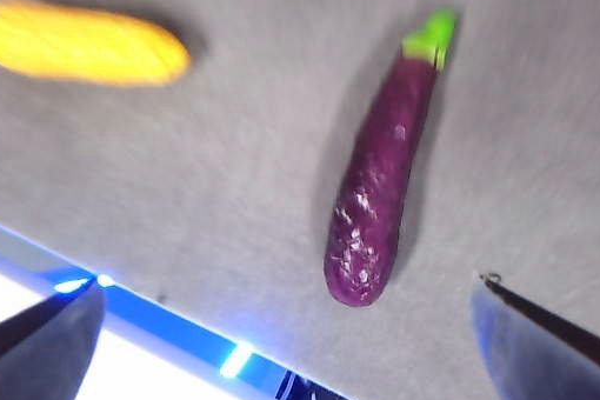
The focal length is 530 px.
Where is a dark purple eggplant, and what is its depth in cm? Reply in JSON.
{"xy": [378, 181], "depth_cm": 28.9}
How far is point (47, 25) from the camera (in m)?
0.317
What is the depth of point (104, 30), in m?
0.312
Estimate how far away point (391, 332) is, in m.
0.325
